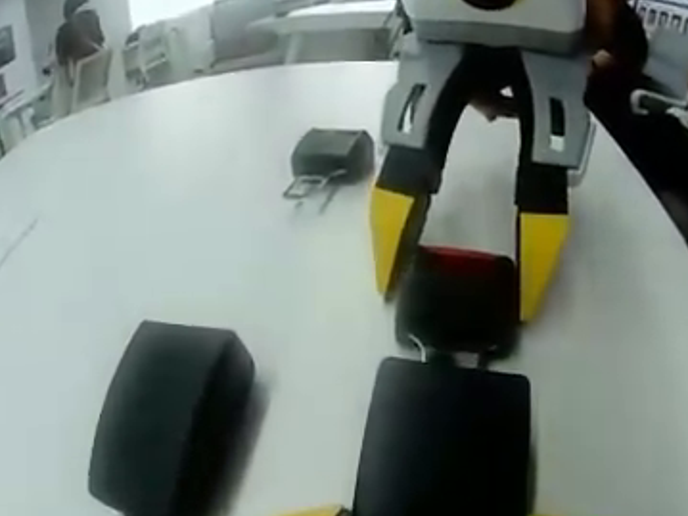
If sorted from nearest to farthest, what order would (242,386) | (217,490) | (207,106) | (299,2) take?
(217,490)
(242,386)
(207,106)
(299,2)

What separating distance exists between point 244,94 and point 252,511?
0.51 metres

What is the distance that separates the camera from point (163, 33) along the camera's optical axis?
3109 millimetres

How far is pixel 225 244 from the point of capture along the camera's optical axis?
23.8 centimetres

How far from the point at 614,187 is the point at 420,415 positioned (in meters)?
0.27

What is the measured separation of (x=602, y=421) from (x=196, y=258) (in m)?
0.23

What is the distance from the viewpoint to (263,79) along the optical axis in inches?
22.19

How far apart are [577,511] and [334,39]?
2.35 m

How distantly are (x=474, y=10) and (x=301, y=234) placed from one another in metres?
0.15

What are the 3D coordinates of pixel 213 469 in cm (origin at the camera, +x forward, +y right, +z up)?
(13.1, -5.2, -7.5)

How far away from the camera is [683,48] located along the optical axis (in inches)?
47.83

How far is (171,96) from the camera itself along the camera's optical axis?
0.58m

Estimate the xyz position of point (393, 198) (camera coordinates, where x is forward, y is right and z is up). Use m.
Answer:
(0.182, 0.022, 0.027)

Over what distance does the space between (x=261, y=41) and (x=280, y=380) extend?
2.59 m

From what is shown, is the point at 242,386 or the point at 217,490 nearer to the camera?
the point at 217,490

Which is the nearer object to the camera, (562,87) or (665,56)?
(562,87)

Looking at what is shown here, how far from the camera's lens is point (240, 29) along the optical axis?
2.25m

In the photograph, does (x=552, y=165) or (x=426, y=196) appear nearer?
(x=552, y=165)

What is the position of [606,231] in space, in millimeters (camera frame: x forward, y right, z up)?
(219, 165, 23)

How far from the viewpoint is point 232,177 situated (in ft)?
1.01

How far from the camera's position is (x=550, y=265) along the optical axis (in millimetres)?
153

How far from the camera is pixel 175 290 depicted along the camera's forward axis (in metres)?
0.21

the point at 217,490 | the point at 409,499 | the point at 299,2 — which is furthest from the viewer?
the point at 299,2
